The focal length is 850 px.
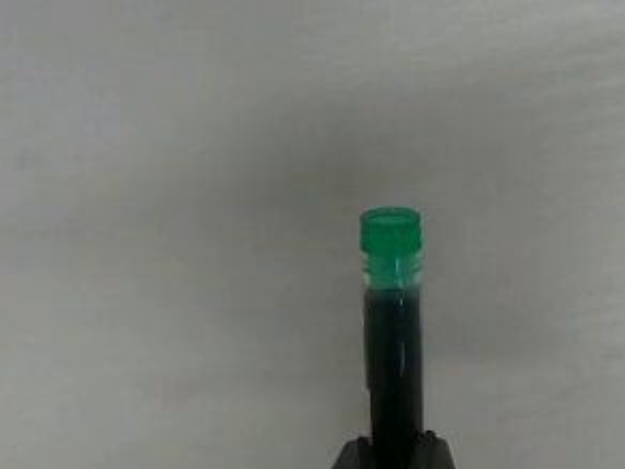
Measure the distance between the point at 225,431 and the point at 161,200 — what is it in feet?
0.168

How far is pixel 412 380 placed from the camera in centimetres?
13.4

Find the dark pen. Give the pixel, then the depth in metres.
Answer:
(392, 330), 0.131 metres

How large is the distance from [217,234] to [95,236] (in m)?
0.025

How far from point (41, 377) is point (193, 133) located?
66mm

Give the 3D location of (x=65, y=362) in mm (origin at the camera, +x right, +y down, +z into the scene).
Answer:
(-52, 28, 186)

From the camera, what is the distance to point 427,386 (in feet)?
0.553

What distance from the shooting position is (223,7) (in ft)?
0.508

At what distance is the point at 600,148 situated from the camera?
147 mm

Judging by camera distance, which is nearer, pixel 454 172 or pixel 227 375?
pixel 454 172

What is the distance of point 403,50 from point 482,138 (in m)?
0.020

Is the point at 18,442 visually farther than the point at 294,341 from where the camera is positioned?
Yes

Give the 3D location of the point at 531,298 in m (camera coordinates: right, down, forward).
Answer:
(0.042, 0.012, 0.158)

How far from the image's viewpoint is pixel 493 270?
0.518ft

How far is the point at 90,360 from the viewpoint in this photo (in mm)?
184

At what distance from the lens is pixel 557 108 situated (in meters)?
0.146

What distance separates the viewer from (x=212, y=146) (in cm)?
16.3

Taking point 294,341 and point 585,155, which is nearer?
point 585,155
